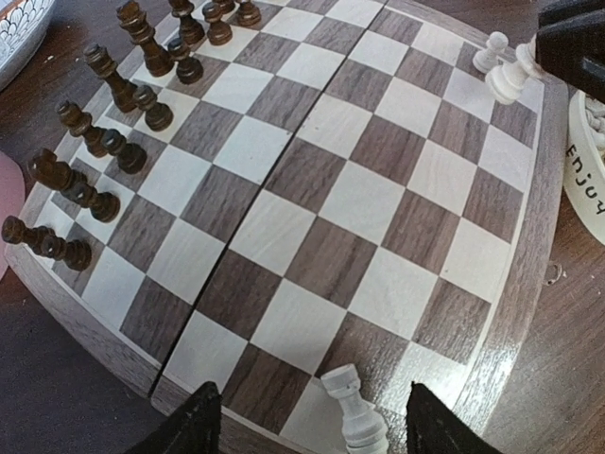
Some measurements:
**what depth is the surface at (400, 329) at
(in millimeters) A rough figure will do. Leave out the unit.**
126

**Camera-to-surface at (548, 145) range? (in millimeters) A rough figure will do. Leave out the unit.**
147

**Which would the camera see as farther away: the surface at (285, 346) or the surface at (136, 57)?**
surface at (136, 57)

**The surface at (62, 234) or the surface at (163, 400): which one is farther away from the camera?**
surface at (62, 234)

